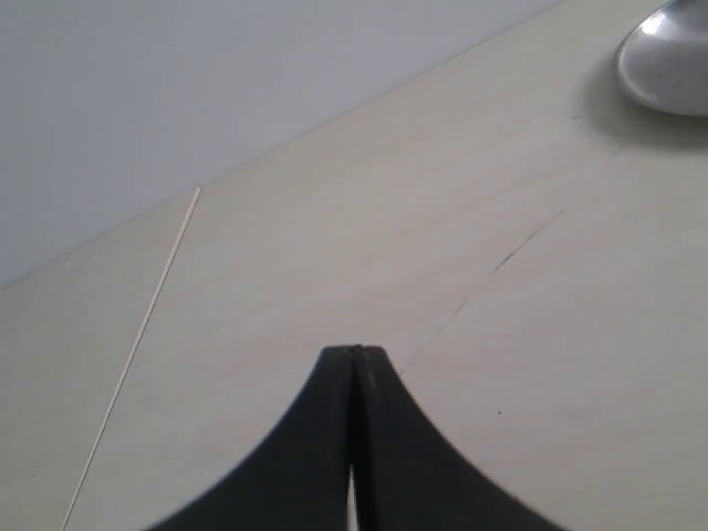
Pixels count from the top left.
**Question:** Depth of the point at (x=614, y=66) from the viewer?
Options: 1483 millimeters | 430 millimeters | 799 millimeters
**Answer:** 430 millimeters

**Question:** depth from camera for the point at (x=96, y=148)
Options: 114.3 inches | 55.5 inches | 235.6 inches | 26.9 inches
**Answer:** 26.9 inches

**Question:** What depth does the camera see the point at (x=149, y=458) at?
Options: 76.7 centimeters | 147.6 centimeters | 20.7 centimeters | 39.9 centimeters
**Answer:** 39.9 centimeters

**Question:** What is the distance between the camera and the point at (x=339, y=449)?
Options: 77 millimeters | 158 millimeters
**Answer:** 77 millimeters

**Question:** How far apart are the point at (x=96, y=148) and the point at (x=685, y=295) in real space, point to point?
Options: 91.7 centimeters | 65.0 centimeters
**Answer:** 65.0 centimeters

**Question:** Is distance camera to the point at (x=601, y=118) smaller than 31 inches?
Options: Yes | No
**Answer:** Yes

